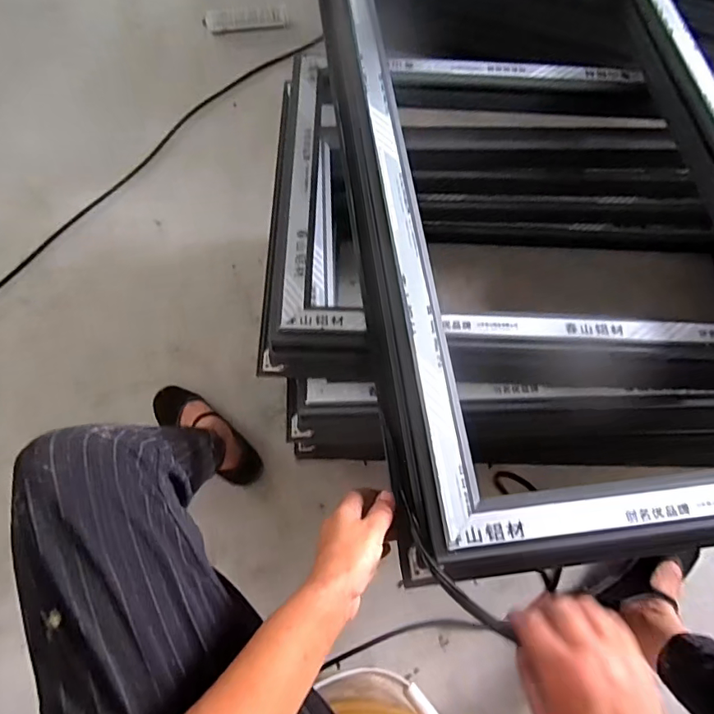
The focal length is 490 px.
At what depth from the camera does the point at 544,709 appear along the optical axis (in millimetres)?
355

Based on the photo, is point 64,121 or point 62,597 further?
point 64,121

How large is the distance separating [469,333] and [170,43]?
4.130 feet

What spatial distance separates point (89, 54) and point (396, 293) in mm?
1342

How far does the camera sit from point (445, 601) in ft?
2.717

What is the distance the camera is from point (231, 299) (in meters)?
1.041

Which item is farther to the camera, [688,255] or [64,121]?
[64,121]

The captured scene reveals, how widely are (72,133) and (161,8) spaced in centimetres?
50.0

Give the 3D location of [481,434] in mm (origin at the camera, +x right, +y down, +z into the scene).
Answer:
(222, 138, 885)

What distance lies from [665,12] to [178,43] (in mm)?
1152

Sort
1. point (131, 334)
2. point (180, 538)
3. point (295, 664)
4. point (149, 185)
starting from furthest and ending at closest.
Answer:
point (149, 185) > point (131, 334) > point (180, 538) > point (295, 664)

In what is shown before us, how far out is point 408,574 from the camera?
0.493 meters

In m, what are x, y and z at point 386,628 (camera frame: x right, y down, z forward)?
(0.048, 0.452, 0.821)

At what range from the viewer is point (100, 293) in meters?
0.997

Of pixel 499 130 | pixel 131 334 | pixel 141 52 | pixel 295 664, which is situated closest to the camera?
pixel 295 664

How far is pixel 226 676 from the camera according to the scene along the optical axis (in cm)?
33.8

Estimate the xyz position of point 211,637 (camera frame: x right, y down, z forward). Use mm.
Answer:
(-118, 228, 398)

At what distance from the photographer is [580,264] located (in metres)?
1.126

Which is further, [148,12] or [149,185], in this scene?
[148,12]

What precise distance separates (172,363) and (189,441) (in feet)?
1.507

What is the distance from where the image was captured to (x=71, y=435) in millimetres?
435

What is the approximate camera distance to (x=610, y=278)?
111.4 cm

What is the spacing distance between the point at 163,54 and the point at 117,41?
162 mm
